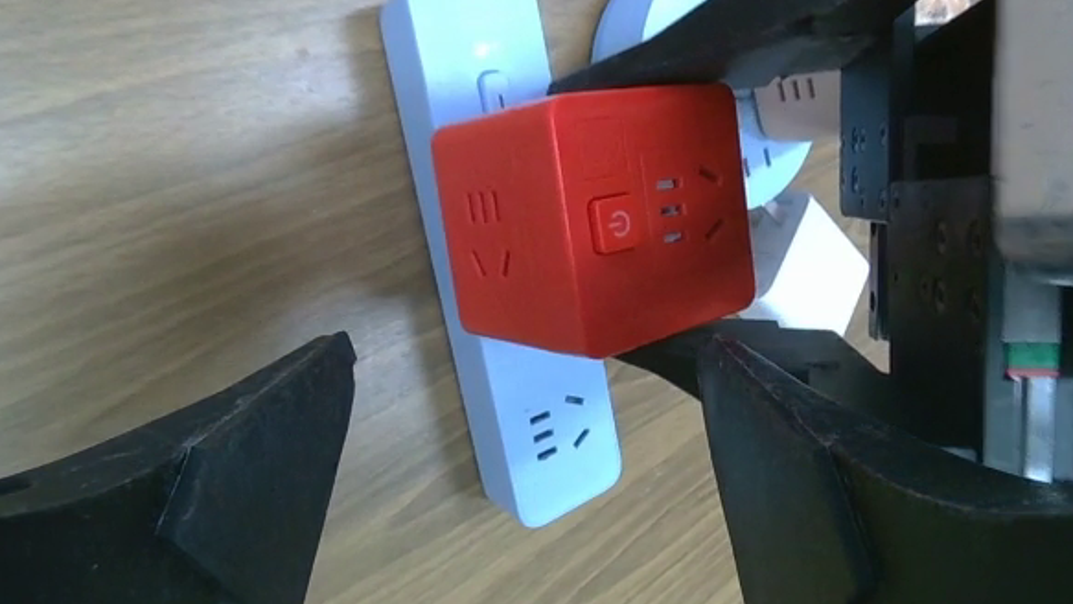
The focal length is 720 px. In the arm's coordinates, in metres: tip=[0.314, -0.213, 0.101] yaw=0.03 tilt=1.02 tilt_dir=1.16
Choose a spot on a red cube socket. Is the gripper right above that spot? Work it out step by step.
Red cube socket: pixel (595, 220)
Spot straight below the gripper: (369, 323)
Error right in the image ≈ 0.017 m
Error up in the image ≈ 0.027 m
Image right, in the arm's axes = (cos(yaw), sin(yaw)) = (cos(0.03), sin(0.03)) = (1.000, 0.030)
Image up, in the arm's axes = (-sin(yaw), cos(yaw)) = (-0.030, 1.000)
Move = error right × image right + error up × image up = 0.017 × (1.000, 0.030) + 0.027 × (-0.030, 1.000) = (0.016, 0.028) m
Goal = tip + move = (0.314, -0.213) + (0.016, 0.028) = (0.330, -0.185) m
Distance to move = √(0.016² + 0.028²) = 0.032 m
Lined up (within 0.02 m)? 0.032 ≥ 0.02, so no
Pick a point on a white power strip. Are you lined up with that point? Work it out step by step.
White power strip: pixel (464, 35)
Spot straight below the gripper: (369, 323)
Error right in the image ≈ 0.018 m
Error up in the image ≈ 0.084 m
Image right, in the arm's axes = (cos(yaw), sin(yaw)) = (cos(0.03), sin(0.03)) = (1.000, 0.030)
Image up, in the arm's axes = (-sin(yaw), cos(yaw)) = (-0.030, 1.000)
Move = error right × image right + error up × image up = 0.018 × (1.000, 0.030) + 0.084 × (-0.030, 1.000) = (0.015, 0.085) m
Goal = tip + move = (0.314, -0.213) + (0.015, 0.085) = (0.329, -0.128) m
Distance to move = √(0.015² + 0.085²) = 0.086 m
Lined up (within 0.02 m)? 0.086 ≥ 0.02, so no
